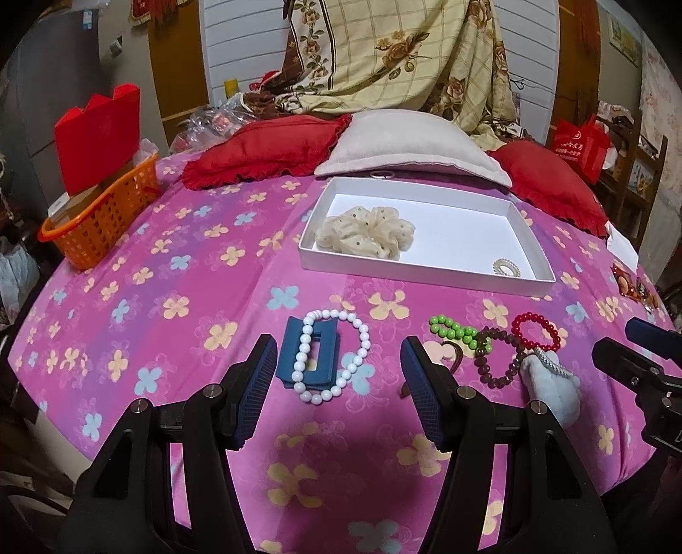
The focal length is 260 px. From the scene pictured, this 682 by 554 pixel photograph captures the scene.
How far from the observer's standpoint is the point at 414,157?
468 millimetres

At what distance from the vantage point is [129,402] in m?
0.191

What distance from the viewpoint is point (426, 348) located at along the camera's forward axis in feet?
0.766

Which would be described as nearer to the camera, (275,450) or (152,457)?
(152,457)

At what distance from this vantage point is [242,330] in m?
0.256

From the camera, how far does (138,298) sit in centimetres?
29.4

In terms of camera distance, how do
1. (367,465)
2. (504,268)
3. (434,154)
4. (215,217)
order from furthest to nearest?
(434,154) → (215,217) → (504,268) → (367,465)

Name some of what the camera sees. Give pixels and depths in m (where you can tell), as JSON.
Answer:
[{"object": "white bead bracelet", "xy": [335, 356]}, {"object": "blue hair clip", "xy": [308, 356]}, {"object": "white tray", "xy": [426, 273], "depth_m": 0.287}]

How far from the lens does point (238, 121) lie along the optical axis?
800 mm

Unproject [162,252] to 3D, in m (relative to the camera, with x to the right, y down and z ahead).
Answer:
(-0.289, -0.045, 0.365)

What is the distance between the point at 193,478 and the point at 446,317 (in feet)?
0.866

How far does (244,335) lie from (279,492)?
0.157m

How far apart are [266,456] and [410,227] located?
0.308 m

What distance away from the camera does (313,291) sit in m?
0.298

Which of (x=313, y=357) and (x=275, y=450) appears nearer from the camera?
(x=275, y=450)

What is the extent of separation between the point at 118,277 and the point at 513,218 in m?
0.688

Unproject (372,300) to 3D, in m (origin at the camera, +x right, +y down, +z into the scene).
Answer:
(0.038, 0.024, 0.287)

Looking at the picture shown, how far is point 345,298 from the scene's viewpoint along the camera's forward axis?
0.290 m
